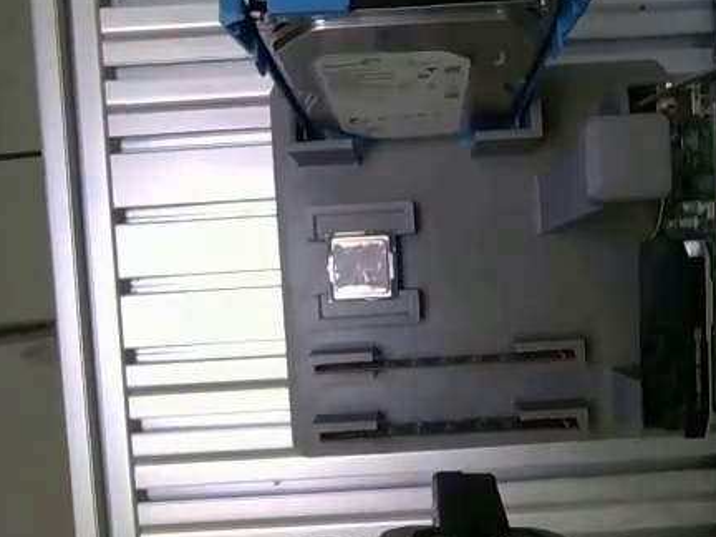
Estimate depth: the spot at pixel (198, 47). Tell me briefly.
Depth: 0.379 metres.
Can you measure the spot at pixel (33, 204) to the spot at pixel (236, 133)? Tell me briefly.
Close to 0.994 metres.
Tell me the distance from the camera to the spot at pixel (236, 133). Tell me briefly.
Maybe 0.376 metres.
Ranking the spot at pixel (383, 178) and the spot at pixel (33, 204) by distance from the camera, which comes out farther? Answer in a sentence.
That's the spot at pixel (33, 204).
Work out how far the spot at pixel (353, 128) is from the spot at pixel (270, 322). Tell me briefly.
Just about 0.117 metres.
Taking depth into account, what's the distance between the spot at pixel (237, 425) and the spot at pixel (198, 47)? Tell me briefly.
Straight line: 0.211 metres.
